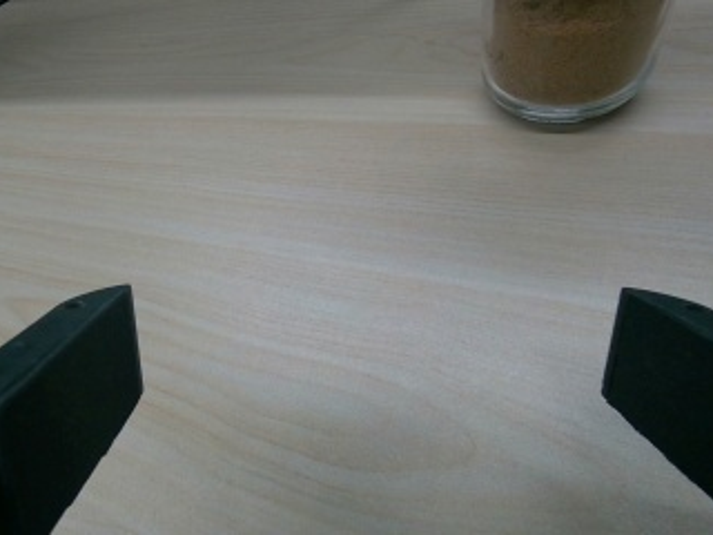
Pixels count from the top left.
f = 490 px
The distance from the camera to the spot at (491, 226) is 0.14 m.
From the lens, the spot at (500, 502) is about 0.10 m away.
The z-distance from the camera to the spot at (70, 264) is 0.17 m.
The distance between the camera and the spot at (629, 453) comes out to 0.10 m.
